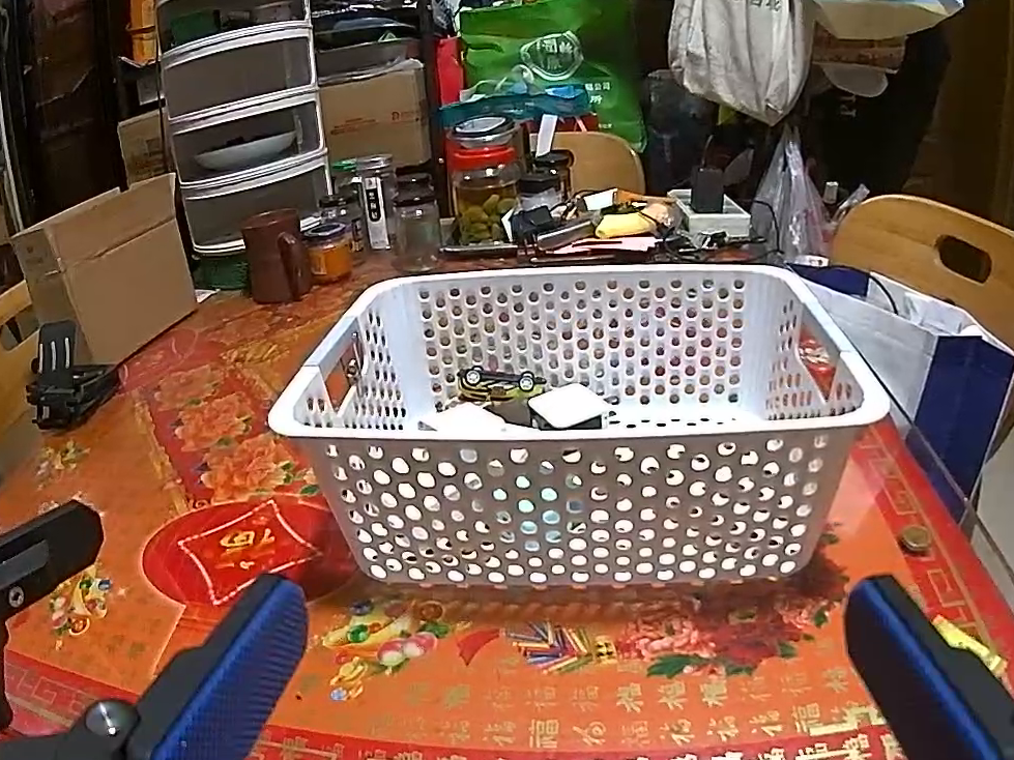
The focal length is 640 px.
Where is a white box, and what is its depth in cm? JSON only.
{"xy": [569, 407], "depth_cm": 45.5}
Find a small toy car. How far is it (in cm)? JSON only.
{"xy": [496, 386], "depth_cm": 46.3}
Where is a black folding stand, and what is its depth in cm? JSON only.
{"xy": [66, 376], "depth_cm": 52.4}
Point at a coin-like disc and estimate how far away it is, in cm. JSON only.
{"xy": [916, 538], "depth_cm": 36.6}
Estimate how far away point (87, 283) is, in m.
0.586
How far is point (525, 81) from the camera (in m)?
1.235
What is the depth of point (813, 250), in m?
1.023
